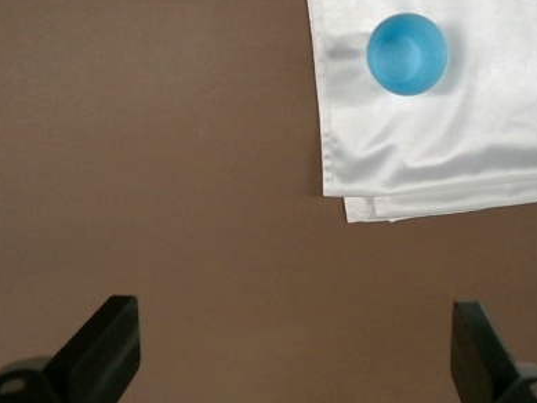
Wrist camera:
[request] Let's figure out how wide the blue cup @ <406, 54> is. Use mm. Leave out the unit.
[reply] 72
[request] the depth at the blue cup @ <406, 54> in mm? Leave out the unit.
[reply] 479
